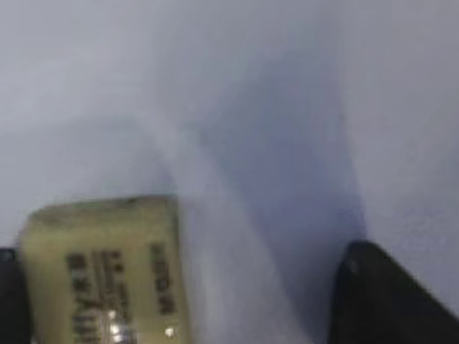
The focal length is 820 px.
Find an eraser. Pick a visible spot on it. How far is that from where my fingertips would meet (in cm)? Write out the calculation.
Where the fingertips would meet: pixel (174, 268), depth ≈ 12.1 cm
Eraser: pixel (102, 266), depth ≈ 11.2 cm
Forward = object depth - fingertip depth = 11.2 - 12.1 = -0.9 cm
Right of the fingertips ≈ -1.0 cm
Down from the fingertips ≈ -0.2 cm
Straight-line distance = √(forward² + right² + down²) = √((-0.9)² + (-1.0)² + (-0.2)²) = 1.4 cm
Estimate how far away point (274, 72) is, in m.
0.115
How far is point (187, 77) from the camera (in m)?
0.116
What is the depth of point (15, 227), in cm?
12.5
